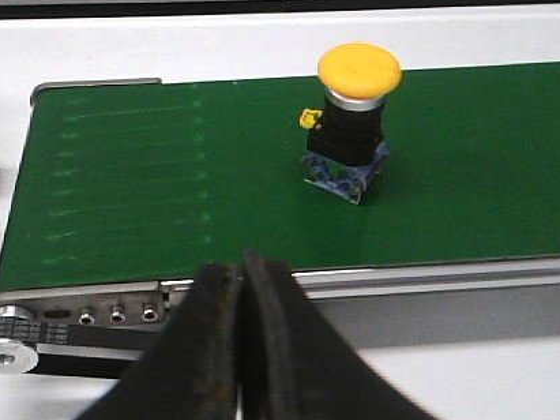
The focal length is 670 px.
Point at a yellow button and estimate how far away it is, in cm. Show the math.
Pixel: (356, 70)
Endpoints: (318, 70), (401, 70)
Span in the image = 401 - 318 = 83 px
Physical span ≈ 3.7 cm
Depth = focal length × physical span / span in the image = 670 × 3.7 / 83 = 29.9 cm
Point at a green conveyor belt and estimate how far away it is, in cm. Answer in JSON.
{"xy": [519, 161], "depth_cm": 36.6}
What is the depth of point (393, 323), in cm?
37.2
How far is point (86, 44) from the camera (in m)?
0.562
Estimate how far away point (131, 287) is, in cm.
30.5
